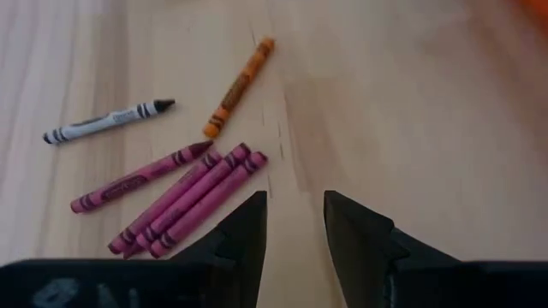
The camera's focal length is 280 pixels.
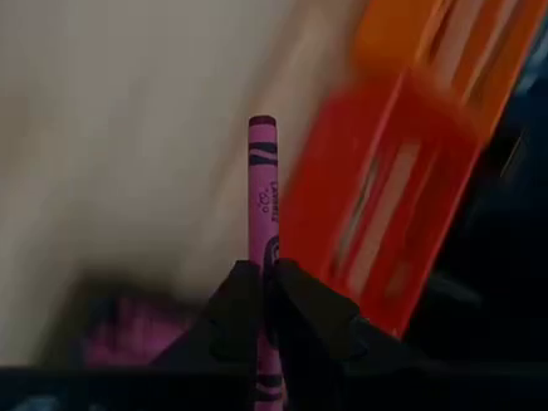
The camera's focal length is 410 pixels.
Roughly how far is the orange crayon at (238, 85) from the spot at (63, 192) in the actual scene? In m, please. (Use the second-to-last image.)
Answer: 0.133
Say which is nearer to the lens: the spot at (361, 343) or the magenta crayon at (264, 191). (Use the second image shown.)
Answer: spot at (361, 343)
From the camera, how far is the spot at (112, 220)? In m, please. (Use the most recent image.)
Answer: 0.196
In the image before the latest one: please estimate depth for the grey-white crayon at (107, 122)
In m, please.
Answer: 0.187
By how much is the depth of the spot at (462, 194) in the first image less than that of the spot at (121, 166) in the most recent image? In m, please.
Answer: 0.046
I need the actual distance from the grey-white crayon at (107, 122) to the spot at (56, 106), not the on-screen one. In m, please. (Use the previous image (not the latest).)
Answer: 0.057
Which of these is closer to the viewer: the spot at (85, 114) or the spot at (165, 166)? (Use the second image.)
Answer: spot at (85, 114)
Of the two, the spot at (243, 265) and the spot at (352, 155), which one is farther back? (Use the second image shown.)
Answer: spot at (352, 155)
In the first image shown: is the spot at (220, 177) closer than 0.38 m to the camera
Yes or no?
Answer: yes
